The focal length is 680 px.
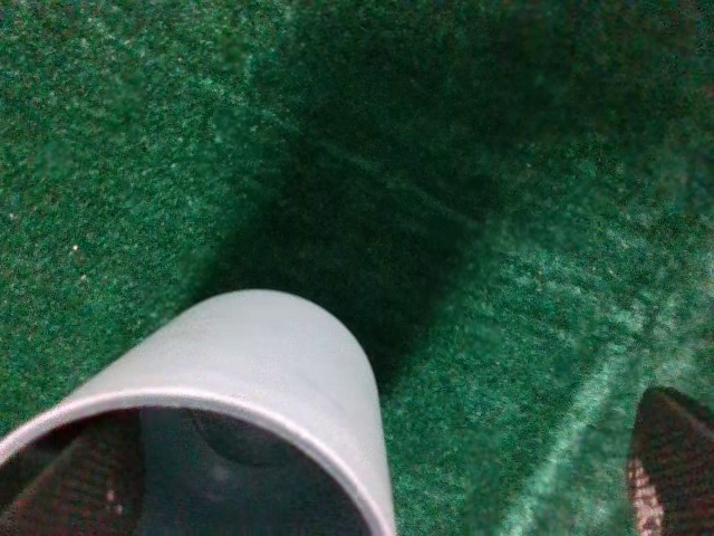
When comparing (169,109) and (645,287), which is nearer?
(169,109)

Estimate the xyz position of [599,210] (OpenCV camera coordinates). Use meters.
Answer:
(0.072, -0.016, 0.203)

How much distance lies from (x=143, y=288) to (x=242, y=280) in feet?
0.092

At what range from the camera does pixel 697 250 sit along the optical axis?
0.210 metres

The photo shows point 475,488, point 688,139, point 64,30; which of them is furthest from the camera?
point 475,488

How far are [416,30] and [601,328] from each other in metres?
0.108

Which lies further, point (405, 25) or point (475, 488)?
point (475, 488)

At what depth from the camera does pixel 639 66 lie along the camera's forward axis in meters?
0.191

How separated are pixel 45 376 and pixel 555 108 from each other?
166 millimetres

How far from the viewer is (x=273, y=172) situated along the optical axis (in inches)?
7.49

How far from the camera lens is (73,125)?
0.182 metres

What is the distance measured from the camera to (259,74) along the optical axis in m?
0.182

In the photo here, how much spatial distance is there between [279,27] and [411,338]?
0.097m

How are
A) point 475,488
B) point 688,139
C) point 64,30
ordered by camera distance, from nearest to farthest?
point 64,30, point 688,139, point 475,488

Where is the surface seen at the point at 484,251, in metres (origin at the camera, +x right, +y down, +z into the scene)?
(0.038, -0.004, 0.203)

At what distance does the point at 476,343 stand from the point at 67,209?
0.126 m

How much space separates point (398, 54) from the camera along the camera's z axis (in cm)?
18.4

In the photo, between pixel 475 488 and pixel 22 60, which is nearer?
pixel 22 60

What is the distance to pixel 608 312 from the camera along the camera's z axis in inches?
8.39

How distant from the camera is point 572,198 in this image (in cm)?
20.1

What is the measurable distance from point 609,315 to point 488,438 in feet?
0.180

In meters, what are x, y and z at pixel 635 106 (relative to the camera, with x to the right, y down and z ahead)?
(0.079, -0.045, 0.194)

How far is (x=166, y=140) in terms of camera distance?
7.28 inches
